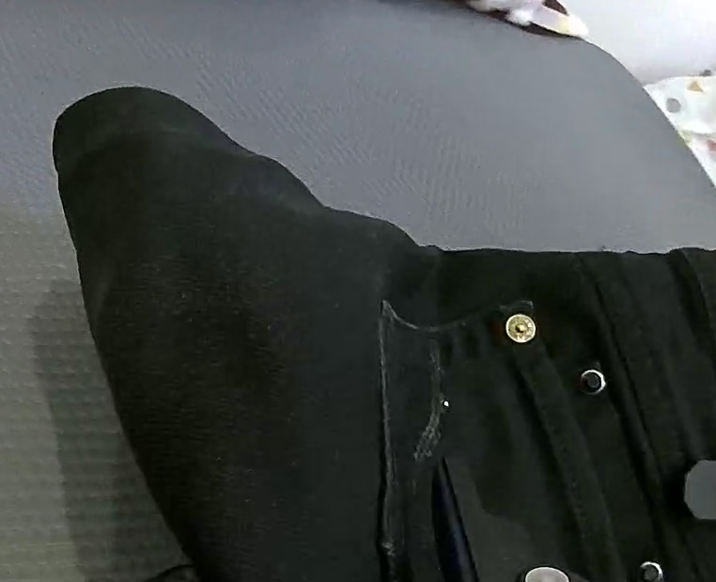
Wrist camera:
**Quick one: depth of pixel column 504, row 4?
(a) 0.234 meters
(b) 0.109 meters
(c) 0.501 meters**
c

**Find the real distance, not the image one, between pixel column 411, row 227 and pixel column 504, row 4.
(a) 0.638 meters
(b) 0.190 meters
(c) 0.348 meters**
c

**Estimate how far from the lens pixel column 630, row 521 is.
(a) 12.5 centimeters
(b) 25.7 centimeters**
a

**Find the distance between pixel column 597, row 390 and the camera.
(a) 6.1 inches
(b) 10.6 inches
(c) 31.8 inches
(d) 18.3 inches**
a

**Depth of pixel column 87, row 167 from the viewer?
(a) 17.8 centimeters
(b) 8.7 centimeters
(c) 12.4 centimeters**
c

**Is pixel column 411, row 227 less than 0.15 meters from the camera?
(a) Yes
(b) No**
b

